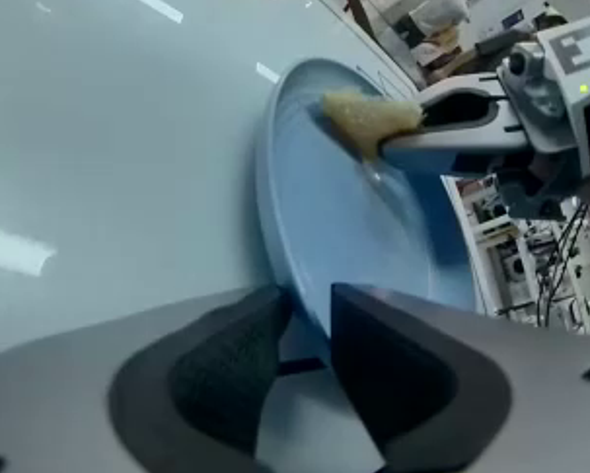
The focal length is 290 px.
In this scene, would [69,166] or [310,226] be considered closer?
[69,166]

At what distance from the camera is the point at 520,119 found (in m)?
0.154

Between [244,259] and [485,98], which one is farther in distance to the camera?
[485,98]

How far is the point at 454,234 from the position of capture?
0.847 feet

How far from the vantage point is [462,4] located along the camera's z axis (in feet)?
7.273

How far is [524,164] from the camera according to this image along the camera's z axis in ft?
0.563

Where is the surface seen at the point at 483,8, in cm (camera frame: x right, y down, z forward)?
(318.3, -350.0, 329.3)

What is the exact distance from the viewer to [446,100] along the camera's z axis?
201mm

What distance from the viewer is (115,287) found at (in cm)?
10.0

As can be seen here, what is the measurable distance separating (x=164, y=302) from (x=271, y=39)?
219mm

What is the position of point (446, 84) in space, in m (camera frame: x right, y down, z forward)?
(0.129, -0.120, 0.204)

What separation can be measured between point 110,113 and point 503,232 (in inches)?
112.67

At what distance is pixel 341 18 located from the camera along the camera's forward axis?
0.365 meters

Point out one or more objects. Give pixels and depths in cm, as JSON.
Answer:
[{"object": "sponge", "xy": [357, 117], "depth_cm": 19.5}]

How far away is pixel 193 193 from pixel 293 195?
5.1 cm

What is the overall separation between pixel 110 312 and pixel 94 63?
10.7 centimetres

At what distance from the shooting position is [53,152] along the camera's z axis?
8.9 centimetres

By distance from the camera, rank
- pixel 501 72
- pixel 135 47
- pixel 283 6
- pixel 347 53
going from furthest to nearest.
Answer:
pixel 347 53
pixel 283 6
pixel 501 72
pixel 135 47
